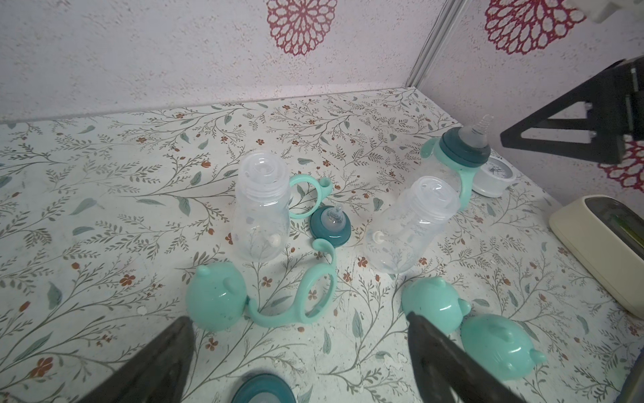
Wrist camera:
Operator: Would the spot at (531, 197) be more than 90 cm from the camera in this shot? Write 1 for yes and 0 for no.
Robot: 0
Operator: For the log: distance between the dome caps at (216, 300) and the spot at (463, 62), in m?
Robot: 0.857 m
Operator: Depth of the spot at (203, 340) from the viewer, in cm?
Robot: 24.5 cm
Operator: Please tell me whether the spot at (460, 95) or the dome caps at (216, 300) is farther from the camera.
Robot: the spot at (460, 95)
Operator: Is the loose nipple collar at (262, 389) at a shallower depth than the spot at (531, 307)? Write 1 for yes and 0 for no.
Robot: 1
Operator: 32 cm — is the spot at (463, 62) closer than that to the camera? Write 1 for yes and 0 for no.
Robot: 0
